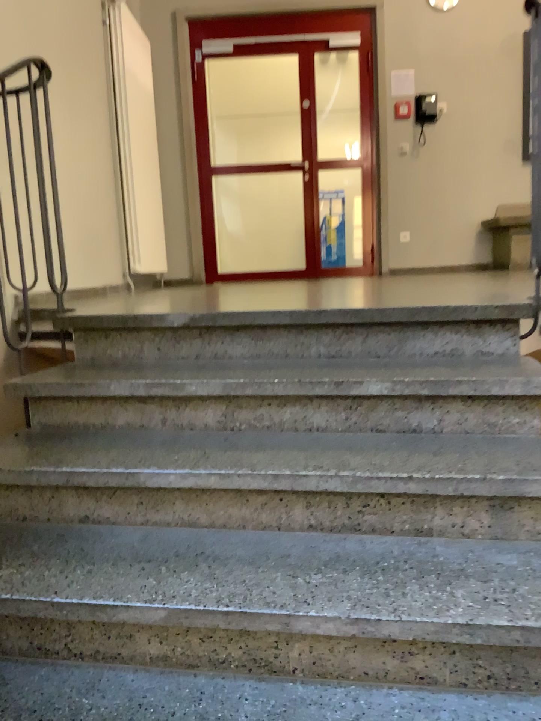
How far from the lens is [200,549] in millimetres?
1414

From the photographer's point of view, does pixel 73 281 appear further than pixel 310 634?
Yes

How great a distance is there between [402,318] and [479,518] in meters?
0.77

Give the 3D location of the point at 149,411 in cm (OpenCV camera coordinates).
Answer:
(-37, 18, 188)

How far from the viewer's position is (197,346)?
202cm

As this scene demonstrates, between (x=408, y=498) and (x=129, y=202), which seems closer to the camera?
(x=408, y=498)

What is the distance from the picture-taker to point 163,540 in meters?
1.46

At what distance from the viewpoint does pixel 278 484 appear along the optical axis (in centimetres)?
145

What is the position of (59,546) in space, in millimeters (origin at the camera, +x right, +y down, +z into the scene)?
(-506, 467, 1455)

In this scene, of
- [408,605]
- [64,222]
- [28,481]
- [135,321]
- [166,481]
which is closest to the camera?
[408,605]

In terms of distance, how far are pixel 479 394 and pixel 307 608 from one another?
0.77 metres

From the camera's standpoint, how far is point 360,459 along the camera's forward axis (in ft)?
5.00

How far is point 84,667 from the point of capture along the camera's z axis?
1.27m

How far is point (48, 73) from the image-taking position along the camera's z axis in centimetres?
224

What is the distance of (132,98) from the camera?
4.53 metres

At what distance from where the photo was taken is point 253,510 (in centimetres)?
150

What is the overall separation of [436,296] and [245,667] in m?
1.49

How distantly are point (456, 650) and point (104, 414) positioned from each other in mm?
1225

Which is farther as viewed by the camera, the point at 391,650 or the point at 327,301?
the point at 327,301

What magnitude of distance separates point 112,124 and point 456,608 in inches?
163

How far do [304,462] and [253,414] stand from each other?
1.02 ft

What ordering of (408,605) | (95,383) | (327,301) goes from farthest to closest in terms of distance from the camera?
(327,301) > (95,383) > (408,605)

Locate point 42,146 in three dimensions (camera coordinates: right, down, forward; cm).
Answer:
(-83, -76, 222)
